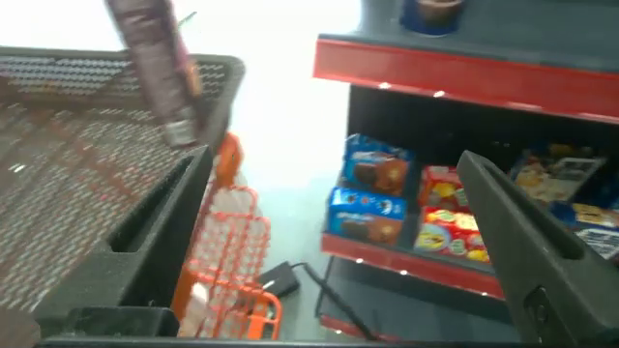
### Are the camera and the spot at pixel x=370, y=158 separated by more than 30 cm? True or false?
true

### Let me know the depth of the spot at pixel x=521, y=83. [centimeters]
28.6 cm

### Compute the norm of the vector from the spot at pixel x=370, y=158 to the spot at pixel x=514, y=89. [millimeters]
367 mm

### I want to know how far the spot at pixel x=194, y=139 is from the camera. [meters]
0.372 m

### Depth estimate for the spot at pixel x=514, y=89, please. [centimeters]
29.1 cm

